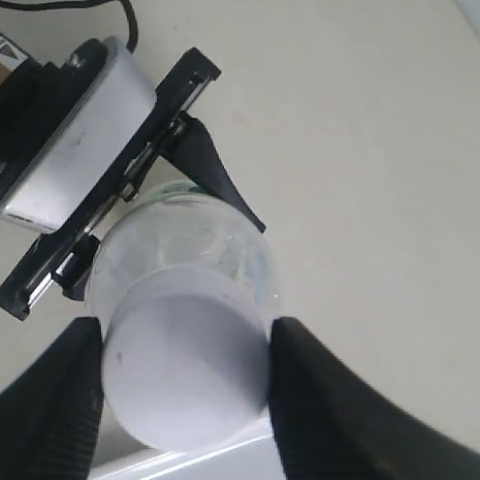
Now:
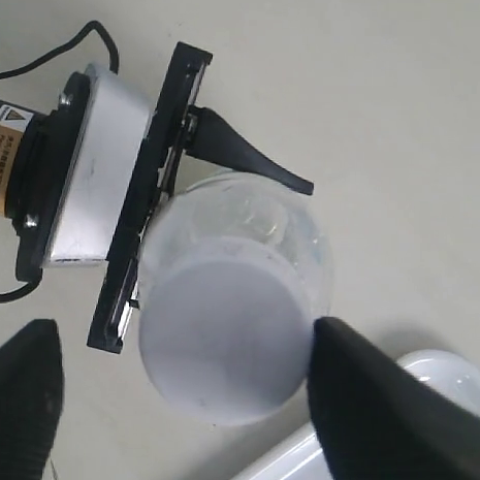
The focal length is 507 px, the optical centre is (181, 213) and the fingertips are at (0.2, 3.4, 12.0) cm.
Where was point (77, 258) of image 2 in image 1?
[30, 220]
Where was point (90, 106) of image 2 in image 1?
[101, 78]
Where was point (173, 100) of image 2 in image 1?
[170, 100]
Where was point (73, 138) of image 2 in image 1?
[71, 102]
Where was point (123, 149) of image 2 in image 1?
[116, 131]
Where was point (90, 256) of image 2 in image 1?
[43, 222]
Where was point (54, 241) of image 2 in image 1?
[14, 195]
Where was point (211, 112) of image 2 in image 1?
[201, 125]
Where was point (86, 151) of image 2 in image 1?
[80, 120]
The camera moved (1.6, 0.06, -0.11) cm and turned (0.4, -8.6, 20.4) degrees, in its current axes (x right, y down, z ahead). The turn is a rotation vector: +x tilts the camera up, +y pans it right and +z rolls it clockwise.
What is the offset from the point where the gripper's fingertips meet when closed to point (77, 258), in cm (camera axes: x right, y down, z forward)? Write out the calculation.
In image 1: (30, 220)
Lens distortion: small
Without the rotation = (30, 220) rotated by (-0.4, 8.6, -20.4) degrees = (120, 261)
Shift in x = 120 - 77 = 43 px
Pixels from centre = 120 - 181 = -61 px
Depth = (focal length × move right - pixels from centre × move ahead) / shift = (507 × 1.6 - (-61) × (-0.11)) / 43 = (811.2 - 6.71) / 43 = 804.49 / 43 = 18.7 cm
Right of the camera = (x - centre x) × depth / focal length = (77 - 181) × 18.7 / 507 = -3.8 cm
Down from the camera = (y - centre y) × depth / focal length = (258 - 213) × 18.7 / 507 = 1.7 cm
Offset = (right, down, depth) - fingertips = (-3.8, 1.7, 18.7) - (0.2, 3.4, 12.0) = (-4.0, -1.7, 6.7) cm
Between the fingers? no
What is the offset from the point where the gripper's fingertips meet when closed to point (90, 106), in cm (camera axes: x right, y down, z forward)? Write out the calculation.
In image 1: (101, 78)
Lens distortion: small
Without the rotation = (101, 78) rotated by (-0.4, 8.6, -20.4) degrees = (136, 107)
Shift in x = 136 - 90 = 46 px
Pixels from centre = 136 - 181 = -45 px
Depth = (focal length × move right - pixels from centre × move ahead) / shift = (507 × 1.6 - (-45) × (-0.11)) / 46 = (811.2 - 4.95) / 46 = 806.25 / 46 = 17.5 cm
Right of the camera = (x - centre x) × depth / focal length = (90 - 181) × 17.5 / 507 = -3.1 cm
Down from the camera = (y - centre y) × depth / focal length = (106 - 213) × 17.5 / 507 = -3.7 cm
Offset = (right, down, depth) - fingertips = (-3.1, -3.7, 17.5) - (0.2, 3.4, 12.0) = (-3.3, -7.1, 5.5) cm
Between the fingers? no
